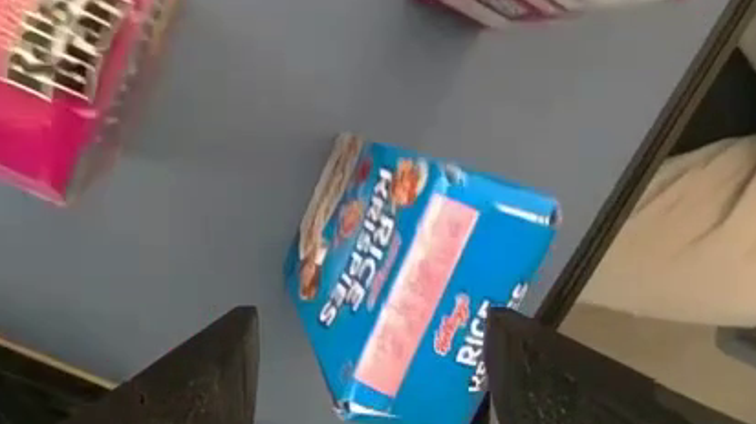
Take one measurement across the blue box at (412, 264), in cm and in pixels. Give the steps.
Real span ~ 7.5 cm
Endpoints: (351, 419), (453, 164)
Span in pixels = sqrt((453 - 351)**2 + (419 - 164)**2) = 275 px
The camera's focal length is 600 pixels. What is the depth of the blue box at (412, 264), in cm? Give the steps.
Distance = focal length * real span / span in pixels = 600 * 7.5 / 275 = 16.4 cm
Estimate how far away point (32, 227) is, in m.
0.245
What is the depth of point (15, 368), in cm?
24.7
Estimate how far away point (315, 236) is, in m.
0.243
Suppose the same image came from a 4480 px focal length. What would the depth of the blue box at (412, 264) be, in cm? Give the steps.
Distance = focal length * real span / span in pixels = 4480 * 7.5 / 275 = 122.2 cm
